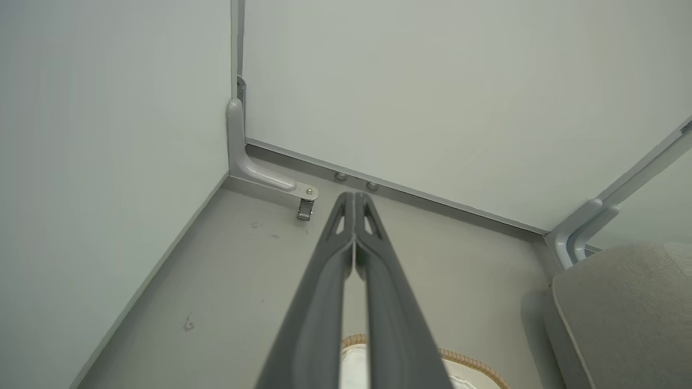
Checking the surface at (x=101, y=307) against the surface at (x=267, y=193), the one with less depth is the surface at (x=101, y=307).
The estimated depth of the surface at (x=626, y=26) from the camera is 17 inches.
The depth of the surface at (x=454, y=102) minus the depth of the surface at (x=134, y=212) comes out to 9 inches.
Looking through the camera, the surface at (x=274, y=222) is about 25 inches away.
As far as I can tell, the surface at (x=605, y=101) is 20 inches from the camera.
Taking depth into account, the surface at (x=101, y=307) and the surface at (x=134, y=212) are 5 inches apart.
